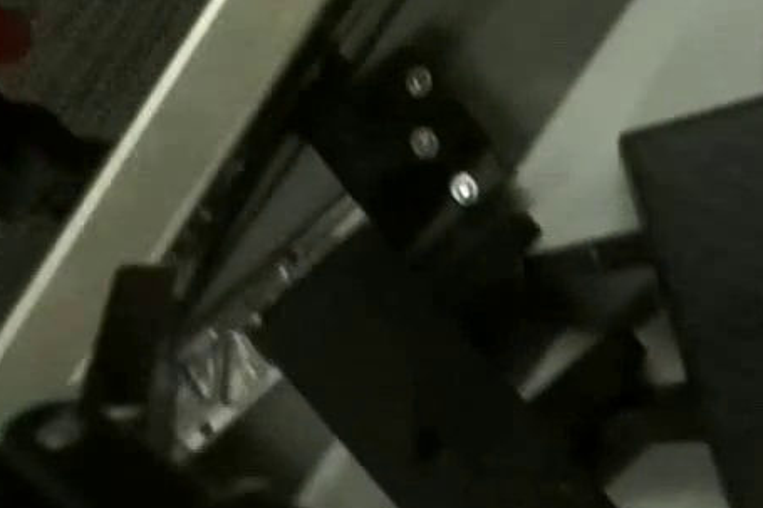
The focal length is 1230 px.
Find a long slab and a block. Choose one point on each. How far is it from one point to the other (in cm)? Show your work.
Long slab: at (448, 408), depth ~ 22.6 cm
Block: at (748, 368), depth ~ 21.9 cm
Difference in the image plane ~ 5.3 cm
Depth difference = 22.6 - 21.9 = 0.7 cm
Distance = sqrt(difference in the image plane**2 + depth difference**2) = sqrt(5.3**2 + 0.7**2) = 5.3 cm
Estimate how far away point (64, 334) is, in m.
0.217
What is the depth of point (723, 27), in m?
0.257
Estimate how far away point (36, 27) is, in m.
1.164
